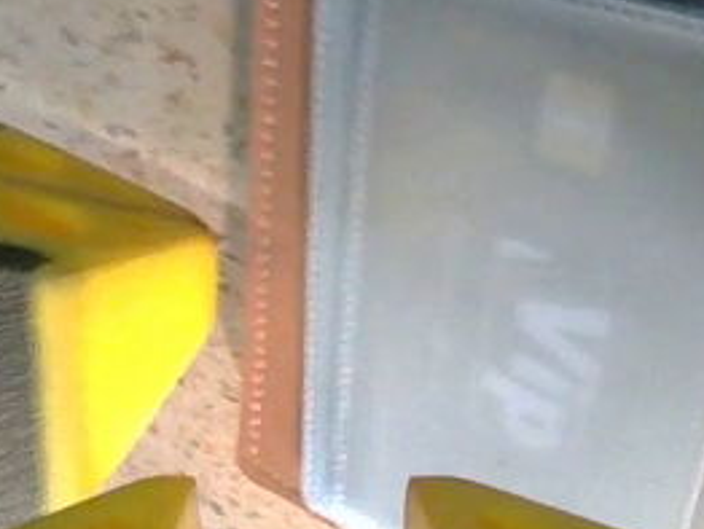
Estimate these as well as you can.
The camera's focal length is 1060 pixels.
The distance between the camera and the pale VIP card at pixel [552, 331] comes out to 131 mm.
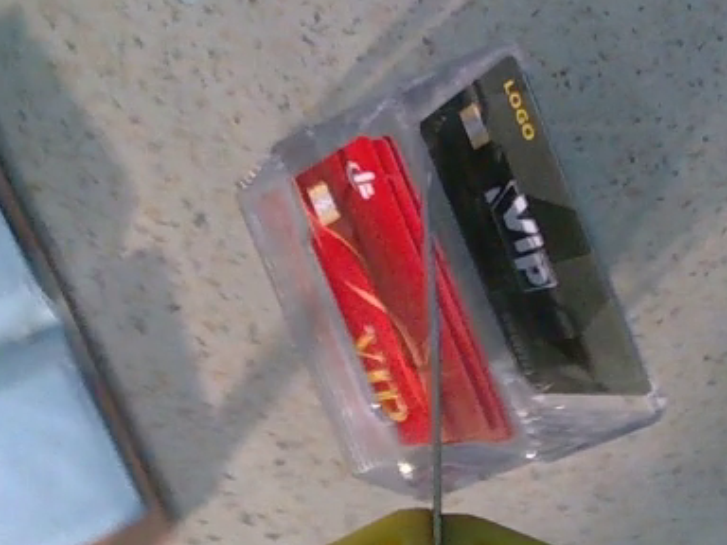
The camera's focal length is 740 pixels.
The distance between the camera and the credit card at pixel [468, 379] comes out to 194 mm.
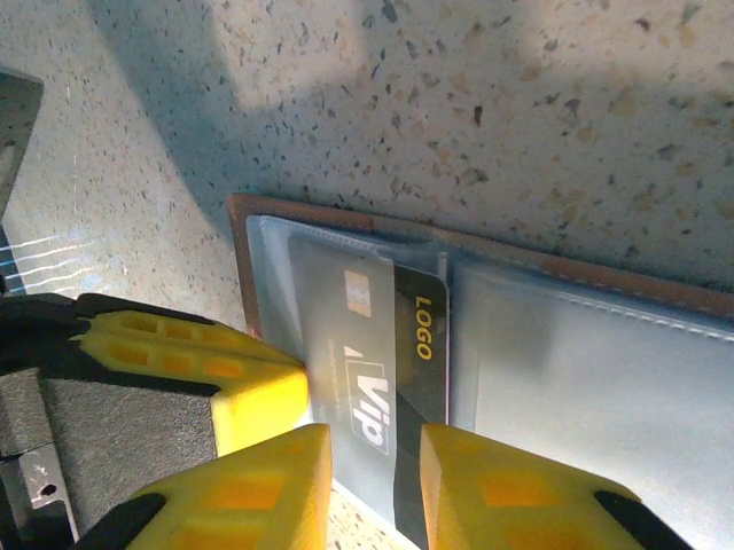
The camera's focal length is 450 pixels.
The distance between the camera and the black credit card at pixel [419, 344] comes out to 107 mm.
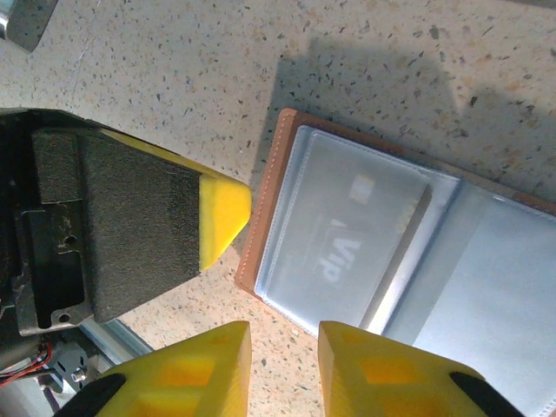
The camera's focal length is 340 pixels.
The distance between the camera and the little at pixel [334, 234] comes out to 152 mm.
